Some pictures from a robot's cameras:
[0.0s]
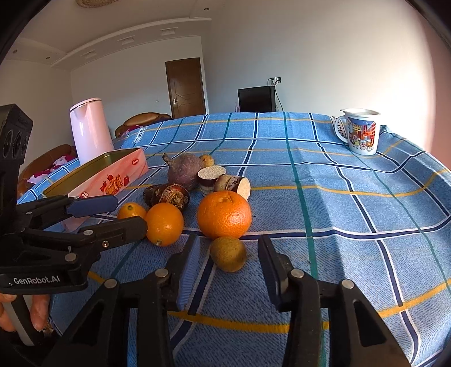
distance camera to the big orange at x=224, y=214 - 13.1 centimeters
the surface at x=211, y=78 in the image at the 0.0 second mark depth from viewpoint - 341.6 centimeters
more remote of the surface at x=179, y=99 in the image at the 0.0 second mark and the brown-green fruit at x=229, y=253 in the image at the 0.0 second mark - the surface at x=179, y=99 in the image at the 0.0 second mark
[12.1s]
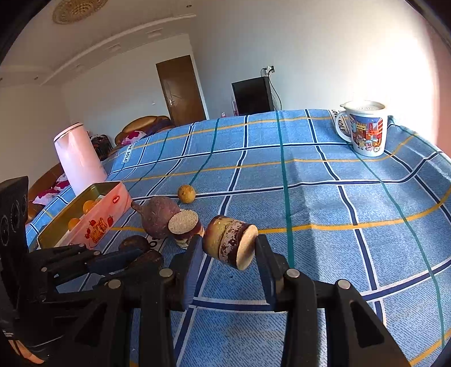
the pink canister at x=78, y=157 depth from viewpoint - 38.3 centimeters
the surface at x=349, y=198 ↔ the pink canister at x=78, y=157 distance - 63.2 centimeters
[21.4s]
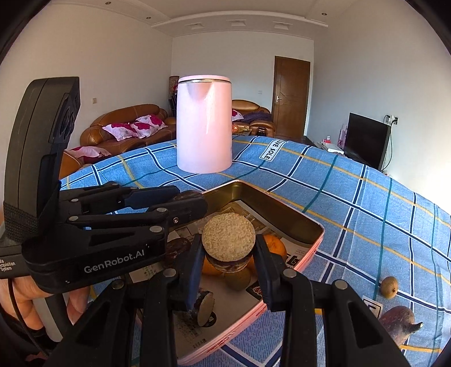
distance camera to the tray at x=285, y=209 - 20.9 centimeters
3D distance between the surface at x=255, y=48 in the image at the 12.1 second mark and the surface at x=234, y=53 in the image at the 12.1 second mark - 54.1 centimeters
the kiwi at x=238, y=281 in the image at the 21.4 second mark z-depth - 14.6 centimeters
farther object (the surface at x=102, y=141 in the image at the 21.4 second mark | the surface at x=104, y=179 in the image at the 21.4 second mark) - the surface at x=102, y=141 in the image at the 21.4 second mark
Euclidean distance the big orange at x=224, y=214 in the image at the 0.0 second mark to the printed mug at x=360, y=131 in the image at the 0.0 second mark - 35.3 centimeters
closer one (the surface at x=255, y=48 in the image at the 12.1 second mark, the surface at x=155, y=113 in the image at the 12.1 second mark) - the surface at x=255, y=48 in the image at the 12.1 second mark
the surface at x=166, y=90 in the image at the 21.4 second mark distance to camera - 372.2 centimeters
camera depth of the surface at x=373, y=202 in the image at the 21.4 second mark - 26.0 centimeters
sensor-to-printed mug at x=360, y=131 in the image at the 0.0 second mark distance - 28.2 centimeters
